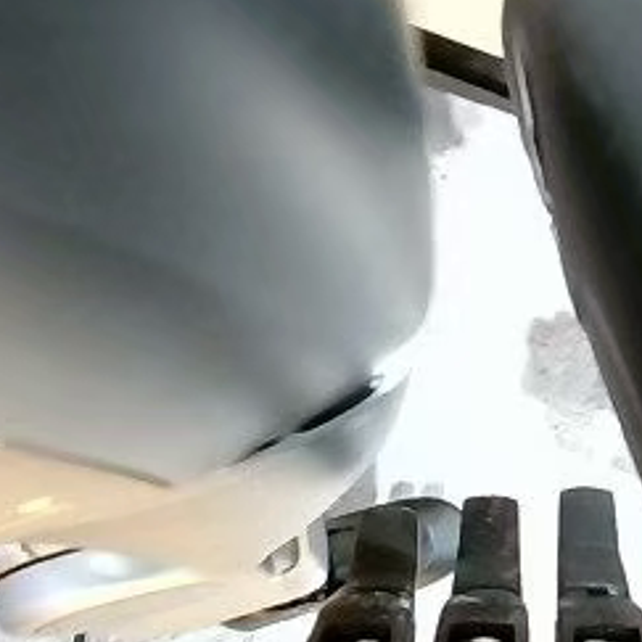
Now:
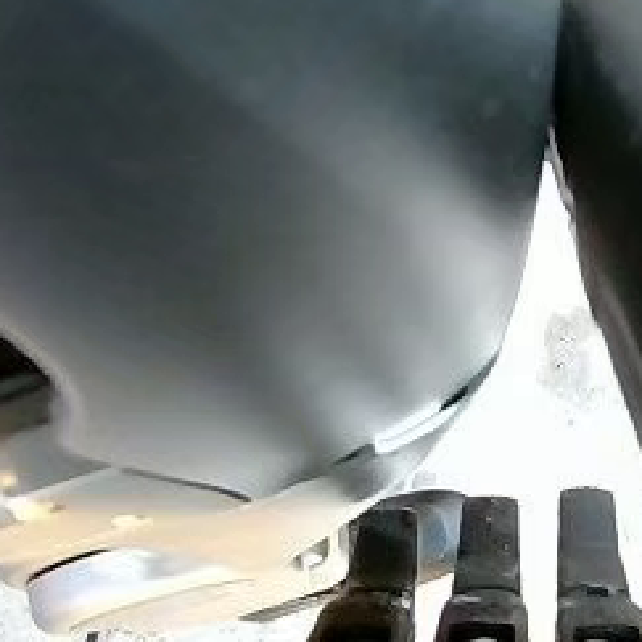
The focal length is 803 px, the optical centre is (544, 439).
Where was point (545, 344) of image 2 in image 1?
[527, 349]
